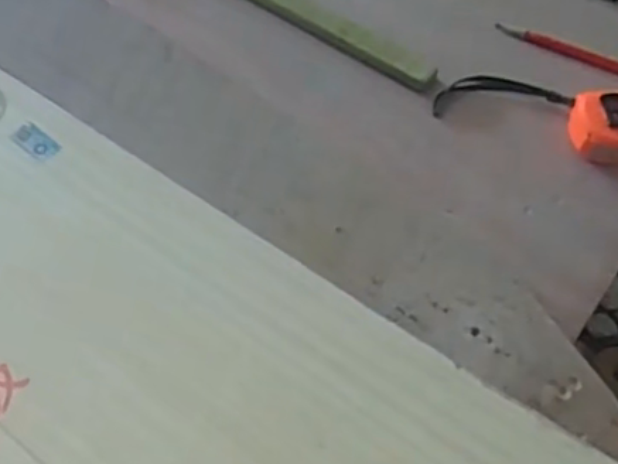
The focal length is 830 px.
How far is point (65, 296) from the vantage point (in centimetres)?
61.3

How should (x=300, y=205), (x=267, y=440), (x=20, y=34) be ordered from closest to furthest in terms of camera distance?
(x=267, y=440) < (x=300, y=205) < (x=20, y=34)

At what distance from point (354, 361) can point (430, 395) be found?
2.16 inches

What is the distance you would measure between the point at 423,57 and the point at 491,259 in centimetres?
22.1

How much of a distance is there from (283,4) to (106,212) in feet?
0.973

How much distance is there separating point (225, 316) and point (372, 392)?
0.387 feet

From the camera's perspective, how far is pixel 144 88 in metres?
0.743

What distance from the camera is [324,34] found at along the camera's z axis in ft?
2.582

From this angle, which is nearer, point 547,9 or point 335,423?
point 335,423

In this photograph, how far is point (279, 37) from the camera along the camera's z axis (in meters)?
0.776

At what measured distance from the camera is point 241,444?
0.550 m

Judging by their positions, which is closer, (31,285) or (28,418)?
(28,418)

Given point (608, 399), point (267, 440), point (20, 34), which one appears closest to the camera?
point (267, 440)

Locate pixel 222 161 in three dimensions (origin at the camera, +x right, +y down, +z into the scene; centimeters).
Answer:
(-7.4, -6.0, 70.5)

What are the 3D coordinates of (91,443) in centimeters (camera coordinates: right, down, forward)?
(-14.5, 14.0, 54.9)

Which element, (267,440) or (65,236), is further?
(65,236)

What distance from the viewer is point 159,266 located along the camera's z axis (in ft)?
2.044

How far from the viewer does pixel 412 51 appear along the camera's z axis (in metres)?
0.787

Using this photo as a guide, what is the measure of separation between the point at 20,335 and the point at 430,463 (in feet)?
0.990

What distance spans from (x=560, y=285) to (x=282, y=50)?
320 mm

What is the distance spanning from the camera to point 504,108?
770mm

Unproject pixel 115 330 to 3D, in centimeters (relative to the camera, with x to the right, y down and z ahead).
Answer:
(-13.9, 7.1, 59.4)

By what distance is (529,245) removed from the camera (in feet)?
2.263
